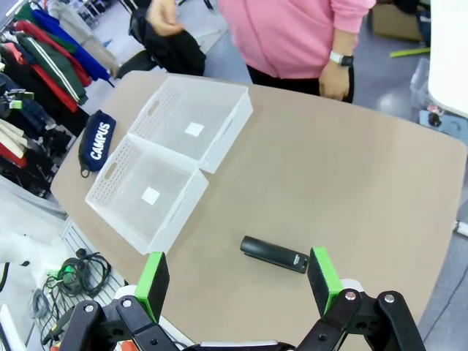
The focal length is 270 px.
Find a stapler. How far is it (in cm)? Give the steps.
Location: (275, 254)
Edge pixels: (271, 263), (277, 245)
Size in pixels = √((277 − 271)² + (263 − 245)²) = 19 px
Physical size ≈ 3.2 cm
Depth = focal length × physical size / size in pixels = 270 × 3.2 / 19 = 45.5 cm
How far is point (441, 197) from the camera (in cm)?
38.3
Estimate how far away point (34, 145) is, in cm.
240.6
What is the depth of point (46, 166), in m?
2.487
